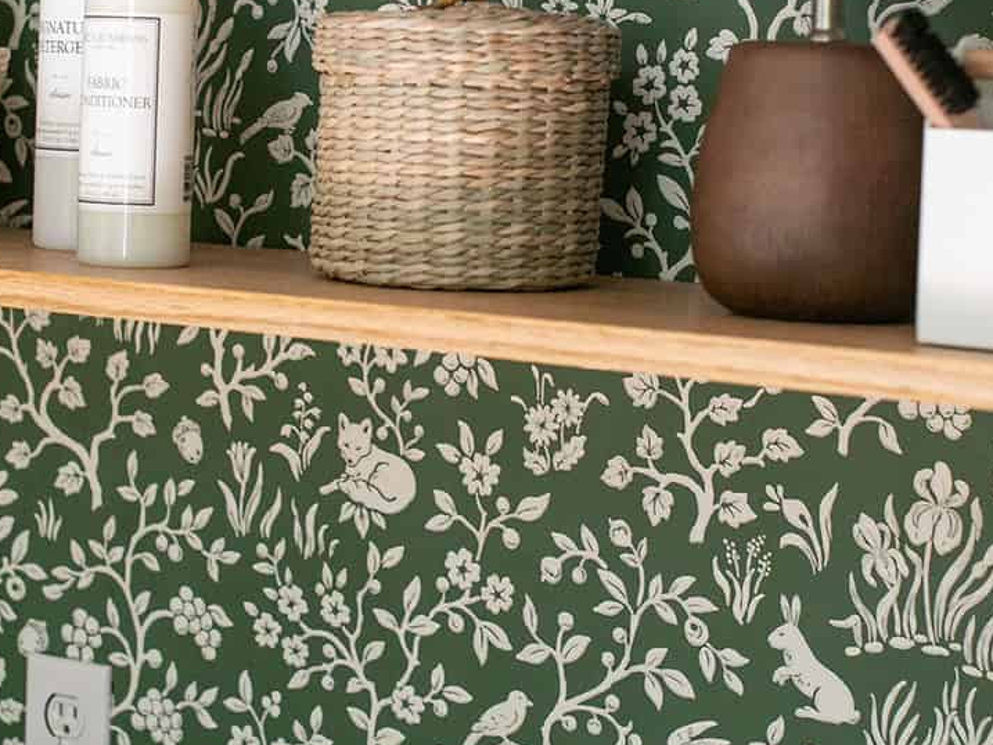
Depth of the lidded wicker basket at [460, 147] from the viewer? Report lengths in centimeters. 174
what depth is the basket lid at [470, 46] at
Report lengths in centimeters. 173
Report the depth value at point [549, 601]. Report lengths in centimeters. 193
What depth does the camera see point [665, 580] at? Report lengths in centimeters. 190
